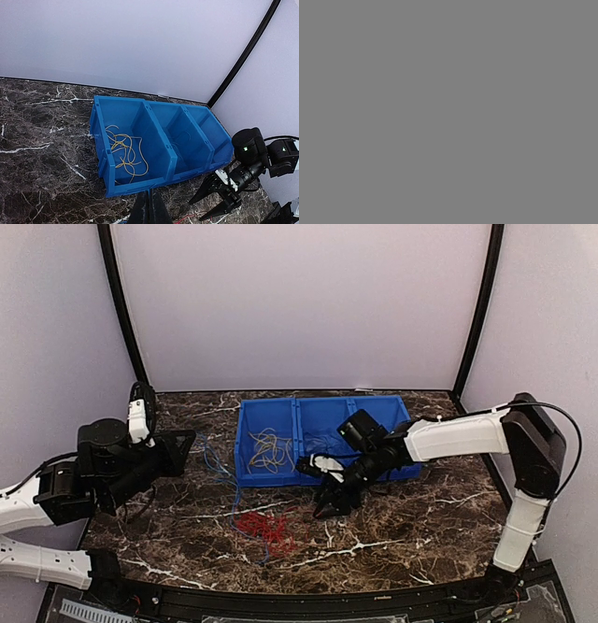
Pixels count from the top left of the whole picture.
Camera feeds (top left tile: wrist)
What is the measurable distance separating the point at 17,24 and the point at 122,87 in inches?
20.16

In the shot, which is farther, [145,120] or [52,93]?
[52,93]

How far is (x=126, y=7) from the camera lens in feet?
1.54

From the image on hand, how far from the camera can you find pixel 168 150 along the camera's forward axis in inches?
14.13

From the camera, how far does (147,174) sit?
1.358 ft

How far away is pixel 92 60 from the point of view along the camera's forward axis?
57.4cm

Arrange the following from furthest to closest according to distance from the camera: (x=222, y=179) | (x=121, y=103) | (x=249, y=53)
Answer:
(x=249, y=53)
(x=121, y=103)
(x=222, y=179)

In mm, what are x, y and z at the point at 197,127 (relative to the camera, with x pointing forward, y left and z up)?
(488, -165, -46)

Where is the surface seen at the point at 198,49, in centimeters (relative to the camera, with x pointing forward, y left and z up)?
(68.2, -24.8, 29.7)

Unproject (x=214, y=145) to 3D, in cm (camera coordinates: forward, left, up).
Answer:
(58.0, -26.8, -12.8)

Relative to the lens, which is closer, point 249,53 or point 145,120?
point 145,120

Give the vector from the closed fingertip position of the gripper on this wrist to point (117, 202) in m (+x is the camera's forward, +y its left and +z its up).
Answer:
(0.238, 0.068, -0.155)

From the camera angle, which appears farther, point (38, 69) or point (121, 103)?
point (38, 69)

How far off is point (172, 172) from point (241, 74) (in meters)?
0.77

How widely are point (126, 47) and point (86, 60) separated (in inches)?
6.42

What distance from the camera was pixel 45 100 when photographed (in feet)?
1.50

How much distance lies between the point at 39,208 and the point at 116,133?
0.996ft

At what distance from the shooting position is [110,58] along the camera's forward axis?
59.1 cm

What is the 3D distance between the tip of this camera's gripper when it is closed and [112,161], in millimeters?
205

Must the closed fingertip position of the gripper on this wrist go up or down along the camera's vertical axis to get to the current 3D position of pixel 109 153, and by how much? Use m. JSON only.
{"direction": "down", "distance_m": 0.024}

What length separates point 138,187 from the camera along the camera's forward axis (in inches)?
12.76

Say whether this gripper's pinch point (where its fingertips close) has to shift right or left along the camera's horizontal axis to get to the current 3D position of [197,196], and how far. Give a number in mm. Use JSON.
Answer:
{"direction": "right", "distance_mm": 120}

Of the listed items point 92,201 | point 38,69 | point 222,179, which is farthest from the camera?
point 38,69

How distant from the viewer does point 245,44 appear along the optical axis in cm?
73.5

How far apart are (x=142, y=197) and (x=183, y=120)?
0.47 metres

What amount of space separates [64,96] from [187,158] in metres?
0.47

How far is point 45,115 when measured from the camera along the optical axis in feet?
1.38
